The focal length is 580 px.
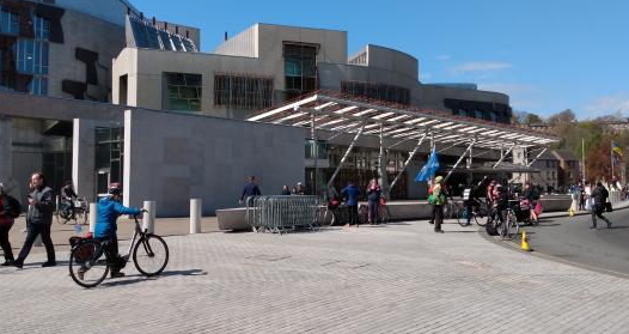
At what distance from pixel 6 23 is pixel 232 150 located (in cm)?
3748

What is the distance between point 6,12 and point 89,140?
111ft

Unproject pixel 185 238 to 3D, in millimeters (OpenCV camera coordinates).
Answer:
(-3445, 1922, 15689)

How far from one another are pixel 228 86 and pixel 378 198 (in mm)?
28286

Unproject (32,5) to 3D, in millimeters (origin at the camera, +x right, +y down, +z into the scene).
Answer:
(-26622, -15271, 55173)

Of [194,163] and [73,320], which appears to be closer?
[73,320]

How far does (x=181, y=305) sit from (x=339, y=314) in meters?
1.97

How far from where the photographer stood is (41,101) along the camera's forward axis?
31.5 meters

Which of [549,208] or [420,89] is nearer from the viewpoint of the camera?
[549,208]

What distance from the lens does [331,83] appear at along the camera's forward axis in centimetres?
5014

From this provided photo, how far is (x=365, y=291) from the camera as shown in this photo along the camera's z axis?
8.10 meters

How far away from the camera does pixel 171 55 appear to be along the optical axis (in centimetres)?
4566

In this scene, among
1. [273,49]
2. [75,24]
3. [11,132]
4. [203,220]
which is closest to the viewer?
[203,220]

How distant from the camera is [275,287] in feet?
27.4

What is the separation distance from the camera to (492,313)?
22.4ft

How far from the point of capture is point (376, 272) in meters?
9.83

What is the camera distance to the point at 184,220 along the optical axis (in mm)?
22677

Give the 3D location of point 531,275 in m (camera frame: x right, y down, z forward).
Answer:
(3.59, 1.80, 9.63)

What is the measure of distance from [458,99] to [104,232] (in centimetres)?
6258

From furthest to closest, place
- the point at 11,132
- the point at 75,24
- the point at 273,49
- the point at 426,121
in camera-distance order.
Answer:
the point at 75,24 → the point at 273,49 → the point at 426,121 → the point at 11,132

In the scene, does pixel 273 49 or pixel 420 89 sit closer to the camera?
pixel 273 49

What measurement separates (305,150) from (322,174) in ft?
14.8

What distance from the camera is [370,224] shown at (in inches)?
835
